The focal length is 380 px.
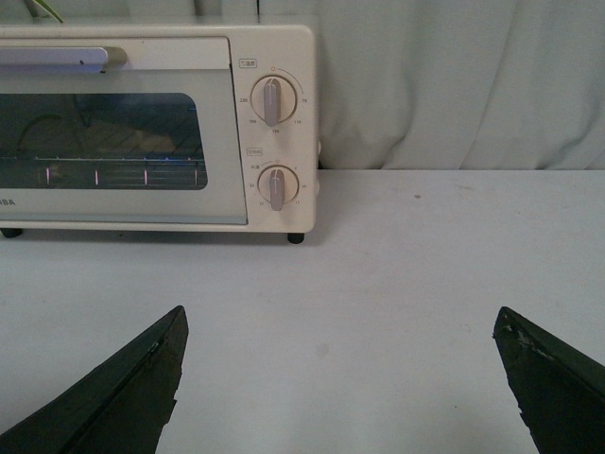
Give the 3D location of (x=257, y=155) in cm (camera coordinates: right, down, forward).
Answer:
(-3.9, -6.5, 32.4)

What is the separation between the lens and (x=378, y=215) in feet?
1.487

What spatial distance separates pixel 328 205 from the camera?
0.474 metres

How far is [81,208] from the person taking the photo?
0.362 meters

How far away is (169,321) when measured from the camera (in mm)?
90

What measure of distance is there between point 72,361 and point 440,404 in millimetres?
260

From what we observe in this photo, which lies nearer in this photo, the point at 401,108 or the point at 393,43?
the point at 393,43

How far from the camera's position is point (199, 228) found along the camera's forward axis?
36.5 centimetres

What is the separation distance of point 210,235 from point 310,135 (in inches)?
6.70

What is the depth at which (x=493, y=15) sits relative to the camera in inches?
16.81

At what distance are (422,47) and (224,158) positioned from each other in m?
0.290

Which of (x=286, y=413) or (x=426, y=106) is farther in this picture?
(x=426, y=106)

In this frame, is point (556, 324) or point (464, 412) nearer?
point (464, 412)

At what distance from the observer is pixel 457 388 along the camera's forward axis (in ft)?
0.826

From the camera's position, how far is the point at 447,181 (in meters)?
0.535

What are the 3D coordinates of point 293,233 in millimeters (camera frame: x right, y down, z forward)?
(-10, 2, 388)

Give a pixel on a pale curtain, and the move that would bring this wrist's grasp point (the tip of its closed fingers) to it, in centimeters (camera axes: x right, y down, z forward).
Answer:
[454, 85], offset (18.4, -20.8, 37.4)

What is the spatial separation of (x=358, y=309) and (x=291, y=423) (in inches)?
4.49
